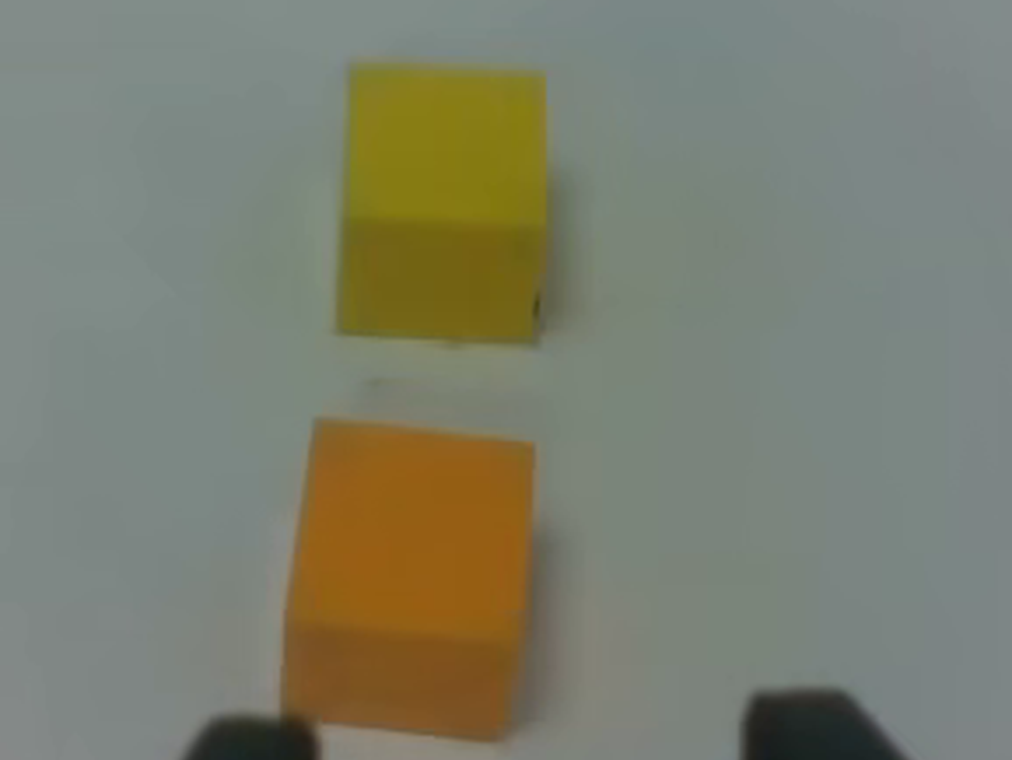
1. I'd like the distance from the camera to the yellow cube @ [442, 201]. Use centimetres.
The yellow cube @ [442, 201] sits about 41.5cm away.
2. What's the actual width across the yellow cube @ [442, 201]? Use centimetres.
That'd be about 4.0cm.
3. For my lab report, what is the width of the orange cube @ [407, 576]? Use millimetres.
I'd say 42mm.
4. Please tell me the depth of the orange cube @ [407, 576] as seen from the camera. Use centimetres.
Roughly 36.3cm.
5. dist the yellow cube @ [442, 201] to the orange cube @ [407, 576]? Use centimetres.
roughly 8.3cm
